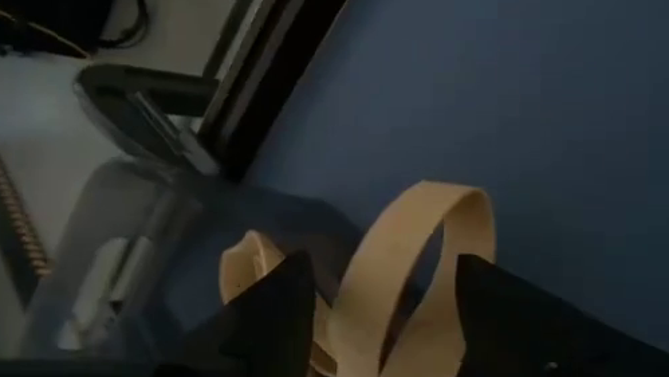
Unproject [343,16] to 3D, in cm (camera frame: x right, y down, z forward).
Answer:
(0.4, -6.8, 17.2)

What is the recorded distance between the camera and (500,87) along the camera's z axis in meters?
0.14

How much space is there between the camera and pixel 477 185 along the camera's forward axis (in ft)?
0.47

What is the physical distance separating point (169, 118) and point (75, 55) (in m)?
2.09

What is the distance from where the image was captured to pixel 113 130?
0.631 ft

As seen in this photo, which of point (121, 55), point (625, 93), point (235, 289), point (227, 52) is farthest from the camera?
point (121, 55)

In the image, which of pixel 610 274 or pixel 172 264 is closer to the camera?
pixel 610 274

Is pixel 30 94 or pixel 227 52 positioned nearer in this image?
pixel 227 52

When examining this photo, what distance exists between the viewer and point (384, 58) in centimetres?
16.2

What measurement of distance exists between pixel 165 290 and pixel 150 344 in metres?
0.03

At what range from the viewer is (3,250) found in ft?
9.72

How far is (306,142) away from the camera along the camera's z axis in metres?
0.19

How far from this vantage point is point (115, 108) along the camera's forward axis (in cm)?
20.2

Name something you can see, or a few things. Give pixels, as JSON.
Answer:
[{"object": "tan band", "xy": [421, 244]}]

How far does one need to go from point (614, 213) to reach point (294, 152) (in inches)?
4.84

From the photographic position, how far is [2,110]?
2807mm

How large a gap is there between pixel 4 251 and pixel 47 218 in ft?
2.49

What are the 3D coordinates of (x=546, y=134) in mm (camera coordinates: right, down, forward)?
(64, -16, 130)
